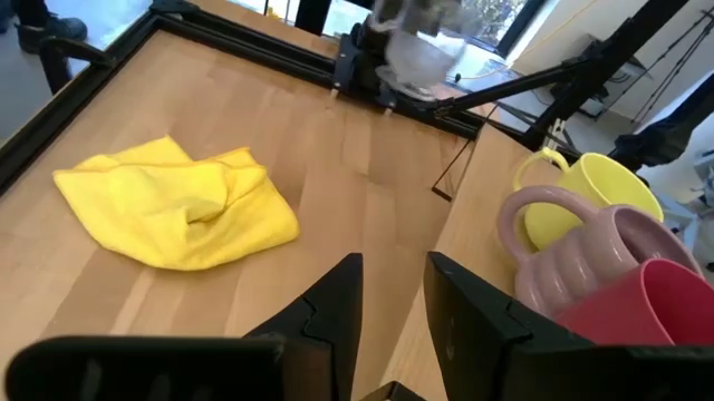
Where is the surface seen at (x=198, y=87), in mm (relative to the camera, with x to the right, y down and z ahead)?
(-250, -179, 552)

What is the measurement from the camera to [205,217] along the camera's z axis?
1.282 feet

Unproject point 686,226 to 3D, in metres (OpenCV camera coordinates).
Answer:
(2.284, 0.160, 2.502)

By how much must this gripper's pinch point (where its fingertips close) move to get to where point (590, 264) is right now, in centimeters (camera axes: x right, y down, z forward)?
(15.3, 2.4, 14.4)

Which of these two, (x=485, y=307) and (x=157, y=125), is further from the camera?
(x=157, y=125)

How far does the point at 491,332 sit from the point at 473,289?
1.8cm

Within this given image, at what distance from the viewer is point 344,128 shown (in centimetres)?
62.0

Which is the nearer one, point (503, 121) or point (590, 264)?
point (590, 264)

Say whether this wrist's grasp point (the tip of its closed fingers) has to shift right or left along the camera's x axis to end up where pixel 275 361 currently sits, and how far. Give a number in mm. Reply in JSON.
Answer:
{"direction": "left", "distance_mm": 18}

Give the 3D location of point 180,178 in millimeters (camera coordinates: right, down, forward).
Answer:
(-209, -29, 418)

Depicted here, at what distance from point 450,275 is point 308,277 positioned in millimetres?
355

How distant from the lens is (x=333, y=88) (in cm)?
67.1

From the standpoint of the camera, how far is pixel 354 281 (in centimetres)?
8.3

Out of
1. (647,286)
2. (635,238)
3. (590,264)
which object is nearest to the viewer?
(647,286)

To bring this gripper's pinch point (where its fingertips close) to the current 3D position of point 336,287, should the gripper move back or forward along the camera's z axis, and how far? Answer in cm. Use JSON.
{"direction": "back", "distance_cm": 3.1}

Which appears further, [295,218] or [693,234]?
[693,234]

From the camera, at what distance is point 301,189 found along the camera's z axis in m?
0.50

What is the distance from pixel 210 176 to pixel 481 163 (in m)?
0.33

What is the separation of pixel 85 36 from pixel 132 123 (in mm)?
1654

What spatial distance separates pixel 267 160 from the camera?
20.17 inches

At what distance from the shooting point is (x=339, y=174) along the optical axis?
0.55m

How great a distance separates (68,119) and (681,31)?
4.06 meters

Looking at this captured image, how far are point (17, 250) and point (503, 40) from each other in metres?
3.68

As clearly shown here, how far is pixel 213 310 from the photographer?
364 millimetres

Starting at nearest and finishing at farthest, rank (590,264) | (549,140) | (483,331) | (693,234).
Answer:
(483,331) < (590,264) < (549,140) < (693,234)

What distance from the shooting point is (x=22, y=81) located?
1.43m

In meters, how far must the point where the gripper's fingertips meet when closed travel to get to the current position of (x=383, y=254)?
0.38
